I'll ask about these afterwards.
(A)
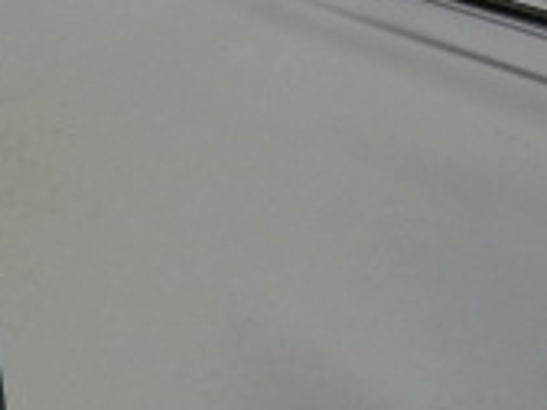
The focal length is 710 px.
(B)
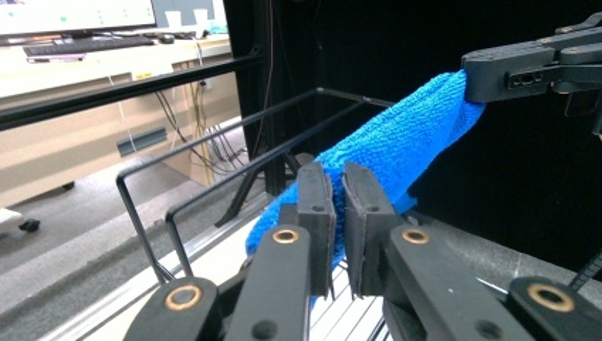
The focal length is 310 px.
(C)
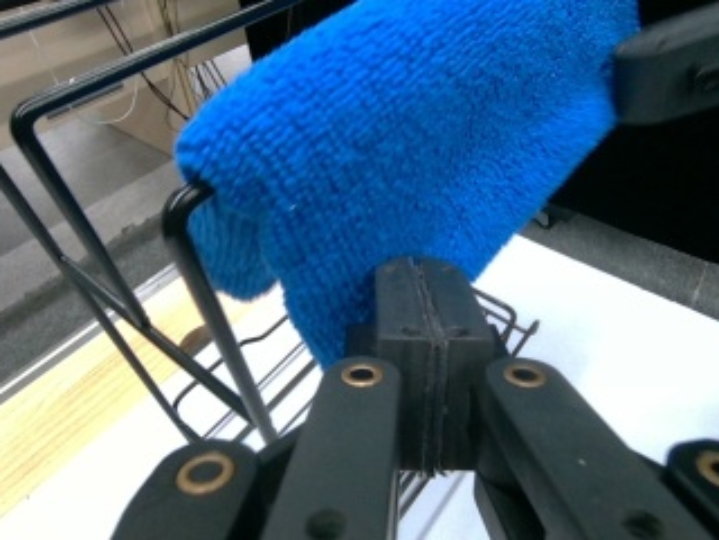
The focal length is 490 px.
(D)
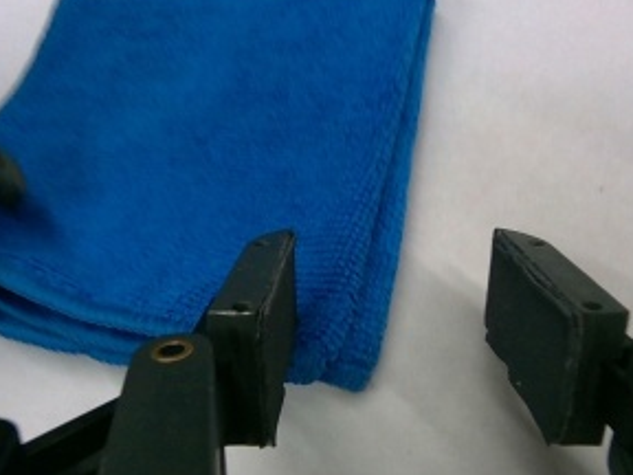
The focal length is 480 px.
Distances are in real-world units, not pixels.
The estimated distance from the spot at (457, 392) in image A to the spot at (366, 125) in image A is 9.3 cm.
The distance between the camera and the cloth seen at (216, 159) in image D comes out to 17.3 cm.
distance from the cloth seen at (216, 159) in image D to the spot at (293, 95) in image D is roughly 3.7 cm
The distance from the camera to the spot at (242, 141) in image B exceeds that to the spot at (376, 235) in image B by 191.7 cm.
